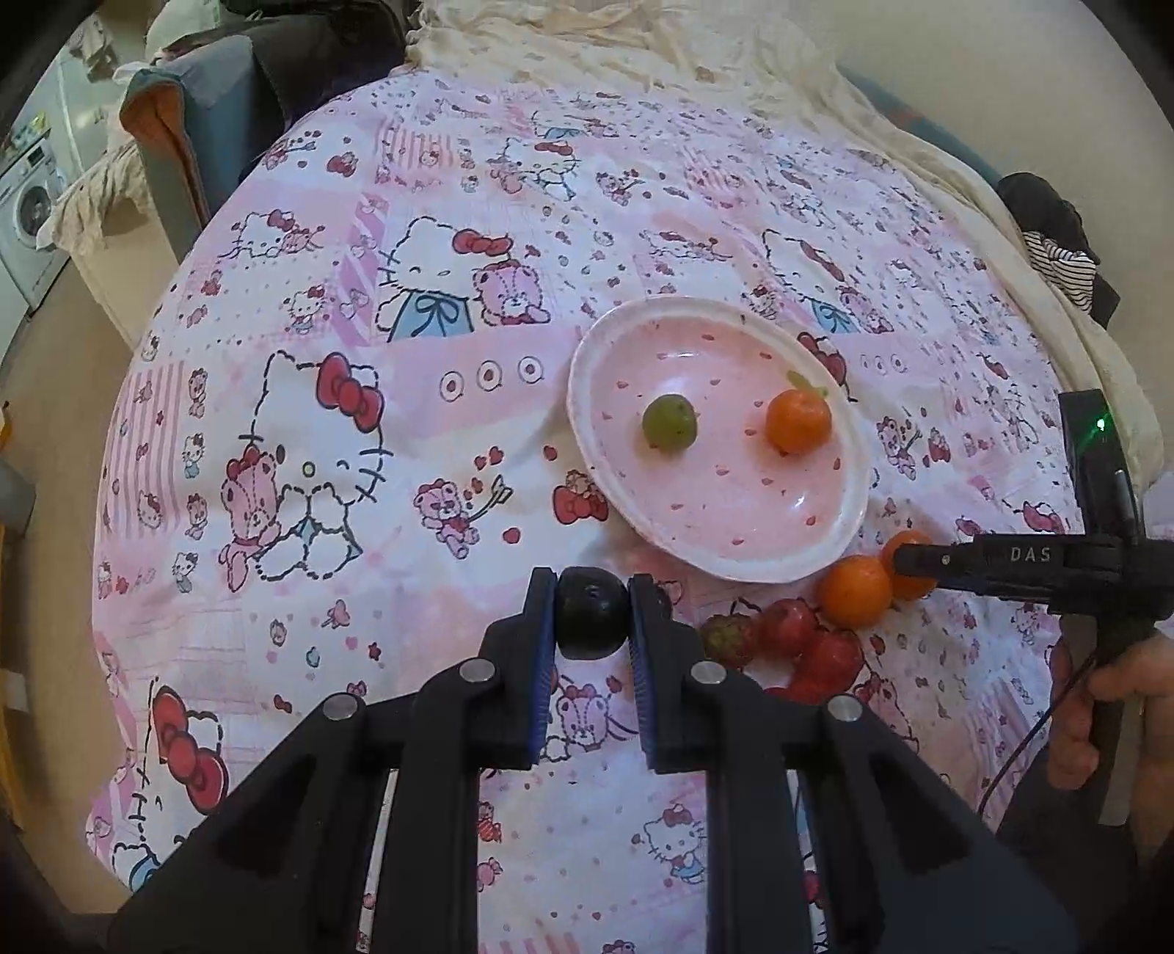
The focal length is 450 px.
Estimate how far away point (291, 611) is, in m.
0.152
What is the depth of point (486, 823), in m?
0.145
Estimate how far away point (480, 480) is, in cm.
22.3
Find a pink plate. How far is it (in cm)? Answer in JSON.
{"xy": [734, 544], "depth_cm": 23.4}
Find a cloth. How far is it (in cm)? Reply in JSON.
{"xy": [367, 514], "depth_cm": 19.9}
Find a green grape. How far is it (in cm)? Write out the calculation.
Position in the image: (670, 423)
Edge pixels: (669, 394), (669, 453)
Apparent span = 453 - 394 = 59 px
Physical span: about 3.3 cm
Distance from the camera = focal length * physical span / apparent span = 450 * 3.3 / 59 = 25.2 cm
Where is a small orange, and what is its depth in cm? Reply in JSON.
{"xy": [798, 420], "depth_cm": 25.4}
